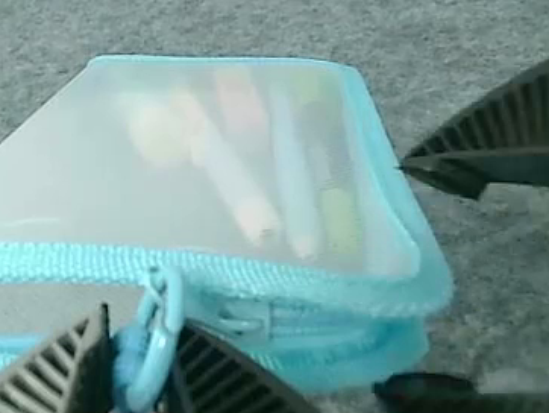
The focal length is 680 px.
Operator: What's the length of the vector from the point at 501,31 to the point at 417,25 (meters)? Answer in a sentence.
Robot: The point at 417,25 lies at a distance from the point at 501,31 of about 0.035 meters.
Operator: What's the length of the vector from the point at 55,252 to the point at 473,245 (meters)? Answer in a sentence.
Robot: The point at 473,245 lies at a distance from the point at 55,252 of about 0.161 meters.
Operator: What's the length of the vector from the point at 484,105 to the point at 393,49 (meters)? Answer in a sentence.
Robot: The point at 393,49 lies at a distance from the point at 484,105 of about 0.167 meters.
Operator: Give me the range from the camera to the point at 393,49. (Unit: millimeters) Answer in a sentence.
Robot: The depth of the point at 393,49 is 313 millimeters.
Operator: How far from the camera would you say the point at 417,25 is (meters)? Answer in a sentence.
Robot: The camera sees the point at 417,25 at a depth of 0.321 meters.
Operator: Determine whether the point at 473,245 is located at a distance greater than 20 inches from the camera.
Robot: Nope.
